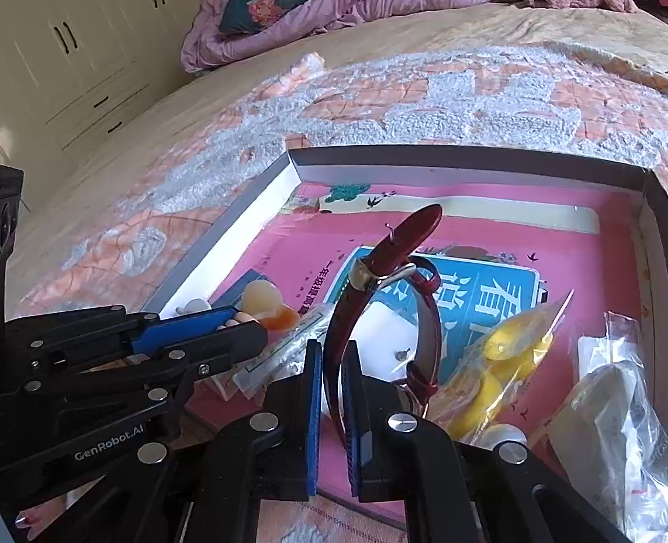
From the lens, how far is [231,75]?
3.433ft

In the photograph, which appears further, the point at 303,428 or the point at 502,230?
the point at 502,230

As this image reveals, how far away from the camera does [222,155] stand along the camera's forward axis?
1.516ft

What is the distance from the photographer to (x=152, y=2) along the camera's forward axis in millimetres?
1751

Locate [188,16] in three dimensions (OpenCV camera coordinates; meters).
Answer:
(-1.094, -1.912, 2.041)

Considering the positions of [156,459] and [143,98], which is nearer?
[156,459]

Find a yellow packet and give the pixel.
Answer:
(502, 364)

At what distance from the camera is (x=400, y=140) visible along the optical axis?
1.103 feet

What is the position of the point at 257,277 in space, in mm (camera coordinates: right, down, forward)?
(-45, 4, 208)

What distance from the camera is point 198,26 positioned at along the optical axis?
1.304m

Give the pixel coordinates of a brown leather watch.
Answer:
(380, 282)

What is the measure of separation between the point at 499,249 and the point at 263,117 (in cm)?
43.5

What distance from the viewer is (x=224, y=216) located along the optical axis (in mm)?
266

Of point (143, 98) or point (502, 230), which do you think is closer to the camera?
point (502, 230)

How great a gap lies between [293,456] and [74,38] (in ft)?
8.260

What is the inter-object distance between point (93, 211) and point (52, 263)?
134 mm

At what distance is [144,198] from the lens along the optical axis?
0.459m

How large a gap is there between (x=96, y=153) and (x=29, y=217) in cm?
33.3

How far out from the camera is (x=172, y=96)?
1.211 metres
